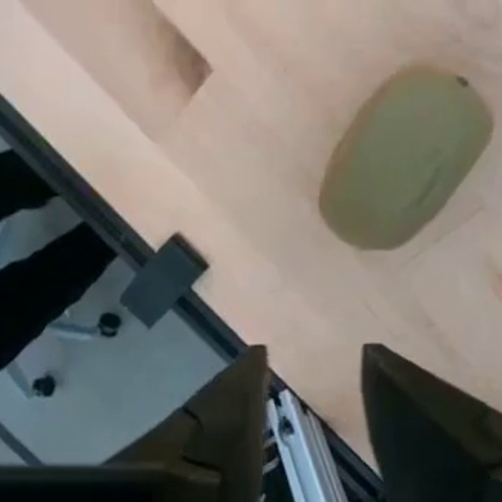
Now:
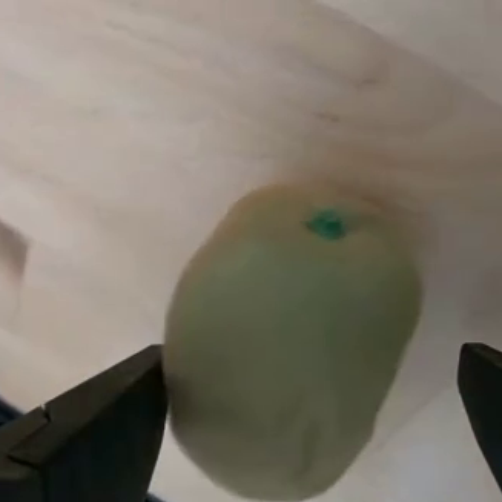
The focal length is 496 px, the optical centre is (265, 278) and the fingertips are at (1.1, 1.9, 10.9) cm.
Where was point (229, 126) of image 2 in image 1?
[393, 30]
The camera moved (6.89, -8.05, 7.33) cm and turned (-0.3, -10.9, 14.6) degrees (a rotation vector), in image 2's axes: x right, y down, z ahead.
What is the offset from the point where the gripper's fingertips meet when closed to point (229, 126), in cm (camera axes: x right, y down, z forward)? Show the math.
Match in image 1: (393, 30)
Lens distortion: small
Corrected for the turn = (393, 30) rotated by (0.3, 10.9, -14.6) degrees = (426, -26)
Disparity in x = 426 - 229 = 197 px
Pixels from centre = 426 - 265 = 161 px
Depth = (focal length * move right - pixels from centre * move ahead) / disparity = (496 * 6.89 - 161 * 7.33) / 197 = (3417.44 - 1180.13) / 197 = 2237.31 / 197 = 11.4 cm
Right of the camera = (x - centre x) * depth / focal length = (229 - 265) * 11.4 / 496 = -0.8 cm
Down from the camera = (y - centre y) * depth / focal length = (126 - 278) * 11.4 / 496 = -3.5 cm
Offset = (right, down, depth) - fingertips = (-0.8, -3.5, 11.4) - (1.1, 1.9, 10.9) = (-1.9, -5.4, 0.5) cm
Would closing now pinch that exact spot? no
